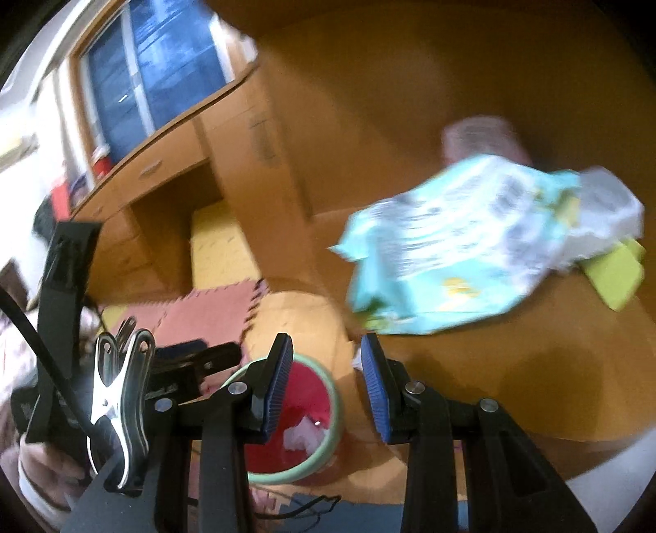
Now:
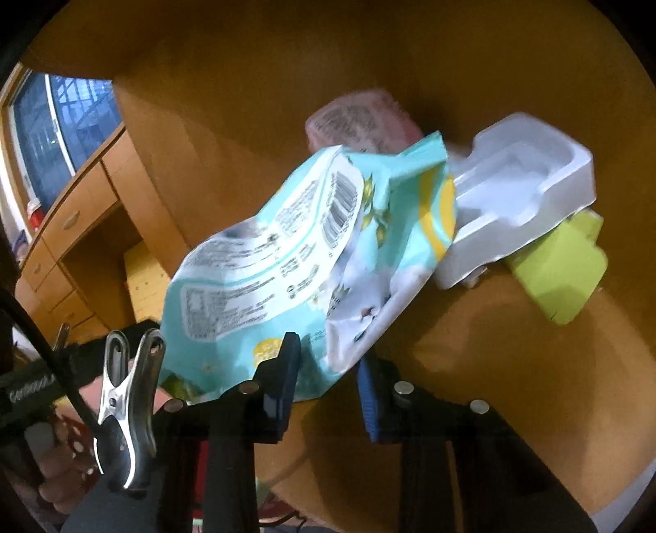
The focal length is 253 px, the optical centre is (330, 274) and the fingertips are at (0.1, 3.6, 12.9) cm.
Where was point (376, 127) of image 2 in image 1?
[501, 147]
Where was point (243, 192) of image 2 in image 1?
[376, 171]
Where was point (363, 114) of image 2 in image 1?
[491, 135]
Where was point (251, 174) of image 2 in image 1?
[385, 158]
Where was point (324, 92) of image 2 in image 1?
[452, 106]
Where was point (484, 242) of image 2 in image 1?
[581, 245]
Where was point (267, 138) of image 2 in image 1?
[405, 132]
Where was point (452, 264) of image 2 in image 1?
[565, 251]
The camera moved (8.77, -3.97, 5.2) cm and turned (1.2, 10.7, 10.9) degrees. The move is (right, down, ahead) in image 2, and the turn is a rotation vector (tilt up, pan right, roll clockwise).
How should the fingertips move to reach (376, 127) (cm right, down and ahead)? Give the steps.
Match in image 1: (501, 147)
Lens distortion: too large to triangulate
Depth by eye ≈ 21.6 cm
Right of the camera ≈ 4.6 cm
Down from the camera ≈ -14.5 cm
Offset = (right, down, depth) - fingertips = (4.6, -14.5, 21.6) - (0.1, 3.6, 12.9) = (4.5, -18.1, 8.7) cm
Between the fingers? no
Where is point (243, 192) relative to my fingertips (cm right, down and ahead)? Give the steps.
Match in image 1: (376, 171)
Lens distortion: too large to triangulate
Depth by eye ≈ 30.4 cm
Right of the camera ≈ -11.3 cm
Down from the camera ≈ -10.8 cm
Offset = (right, down, depth) - fingertips = (-11.3, -10.8, 30.4) - (0.1, 3.6, 12.9) = (-11.4, -14.4, 17.5) cm
Between the fingers? no
